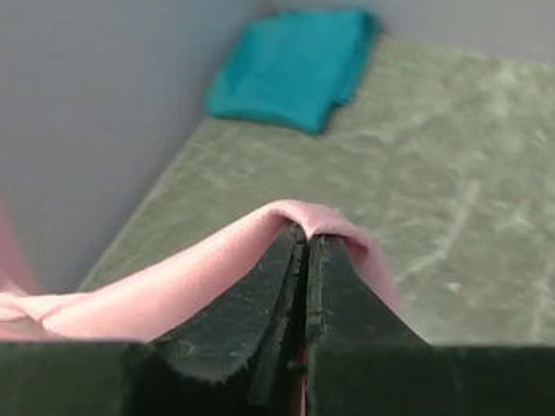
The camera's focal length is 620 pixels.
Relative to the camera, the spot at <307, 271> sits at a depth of 11 centimetres.
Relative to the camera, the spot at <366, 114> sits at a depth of 82 centimetres.
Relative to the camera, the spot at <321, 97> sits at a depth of 84 centimetres.
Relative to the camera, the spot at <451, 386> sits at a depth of 3 centimetres.
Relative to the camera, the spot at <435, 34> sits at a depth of 80 centimetres.
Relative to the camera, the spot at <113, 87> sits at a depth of 93 centimetres.
